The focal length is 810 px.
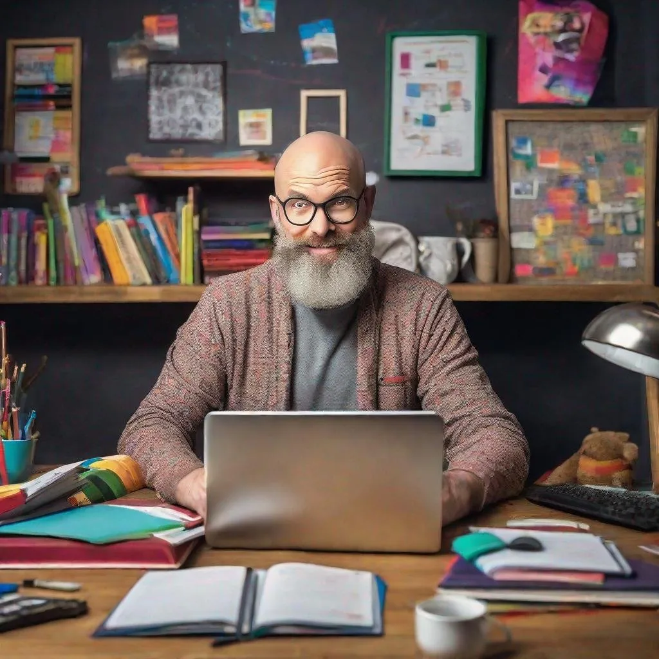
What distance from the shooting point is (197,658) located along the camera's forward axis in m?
0.83

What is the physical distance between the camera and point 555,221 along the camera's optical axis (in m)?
2.93

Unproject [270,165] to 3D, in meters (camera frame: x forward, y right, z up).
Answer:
(2.78, -0.20, 0.56)

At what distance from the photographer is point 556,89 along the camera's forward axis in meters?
2.96

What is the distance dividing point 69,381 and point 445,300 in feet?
5.68

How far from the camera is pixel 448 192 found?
119 inches

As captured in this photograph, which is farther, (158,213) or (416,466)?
(158,213)

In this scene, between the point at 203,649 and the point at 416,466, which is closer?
the point at 203,649

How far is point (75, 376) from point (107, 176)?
0.77 metres

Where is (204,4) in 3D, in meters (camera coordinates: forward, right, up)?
(2.99, -0.46, 1.20)

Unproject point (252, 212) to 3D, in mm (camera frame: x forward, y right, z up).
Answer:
(3018, -288, 437)

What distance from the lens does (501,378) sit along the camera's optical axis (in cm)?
306

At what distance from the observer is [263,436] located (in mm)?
1112

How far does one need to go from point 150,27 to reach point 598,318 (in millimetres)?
2304

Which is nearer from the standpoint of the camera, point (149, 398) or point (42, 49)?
point (149, 398)

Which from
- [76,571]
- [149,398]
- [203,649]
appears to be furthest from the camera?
[149,398]

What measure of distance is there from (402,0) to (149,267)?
135cm

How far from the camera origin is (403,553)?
3.84ft

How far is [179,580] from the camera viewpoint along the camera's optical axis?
1010 millimetres

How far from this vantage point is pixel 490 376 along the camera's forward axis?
120 inches

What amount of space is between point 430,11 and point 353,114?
0.47 meters

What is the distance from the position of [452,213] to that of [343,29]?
0.79 meters

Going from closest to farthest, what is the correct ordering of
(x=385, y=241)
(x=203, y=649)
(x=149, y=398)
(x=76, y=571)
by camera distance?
(x=203, y=649) < (x=76, y=571) < (x=149, y=398) < (x=385, y=241)
